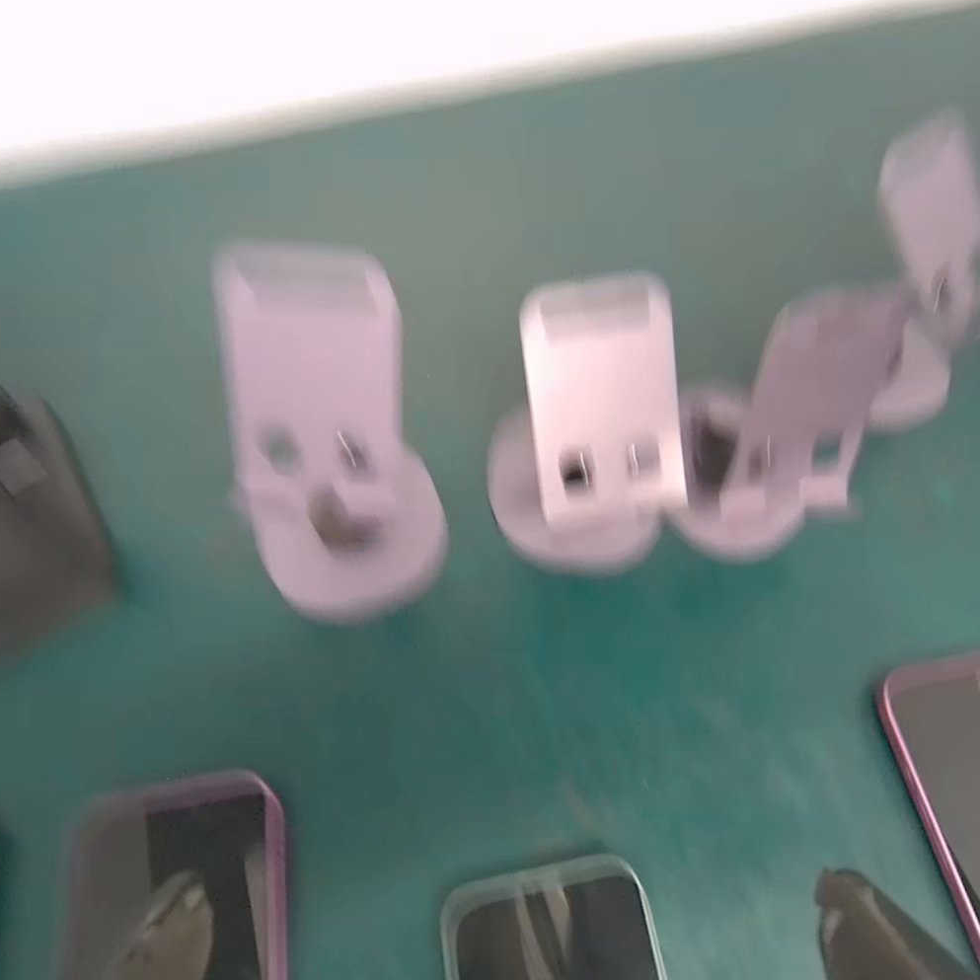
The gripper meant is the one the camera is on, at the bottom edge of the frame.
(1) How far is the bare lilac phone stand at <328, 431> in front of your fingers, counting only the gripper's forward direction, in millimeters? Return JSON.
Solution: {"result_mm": 172}
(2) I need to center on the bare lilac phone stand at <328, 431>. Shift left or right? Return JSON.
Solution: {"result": "left"}
